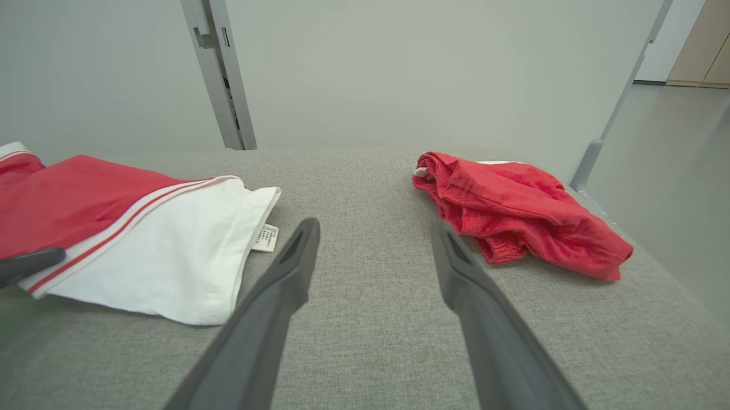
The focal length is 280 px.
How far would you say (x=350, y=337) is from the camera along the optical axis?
0.176m

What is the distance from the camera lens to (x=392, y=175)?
342 millimetres

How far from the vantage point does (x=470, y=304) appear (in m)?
0.074

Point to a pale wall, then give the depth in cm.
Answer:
(399, 68), 63.4 cm

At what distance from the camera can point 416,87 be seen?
0.663m

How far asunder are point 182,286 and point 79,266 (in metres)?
0.078

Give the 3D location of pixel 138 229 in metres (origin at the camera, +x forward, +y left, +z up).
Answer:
(0.208, 0.168, -0.019)

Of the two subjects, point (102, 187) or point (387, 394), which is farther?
point (102, 187)

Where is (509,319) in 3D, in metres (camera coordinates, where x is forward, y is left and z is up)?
(0.065, -0.034, -0.027)

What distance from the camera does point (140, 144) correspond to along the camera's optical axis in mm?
675

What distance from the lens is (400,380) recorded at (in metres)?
0.158

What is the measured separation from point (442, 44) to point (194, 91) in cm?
56.0

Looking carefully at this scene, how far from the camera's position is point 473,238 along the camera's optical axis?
0.812ft

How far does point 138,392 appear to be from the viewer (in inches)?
5.87

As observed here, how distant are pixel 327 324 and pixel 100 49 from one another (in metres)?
0.748

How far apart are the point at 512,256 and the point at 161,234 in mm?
264

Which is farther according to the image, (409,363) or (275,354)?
(409,363)

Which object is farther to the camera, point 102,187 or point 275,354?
point 102,187
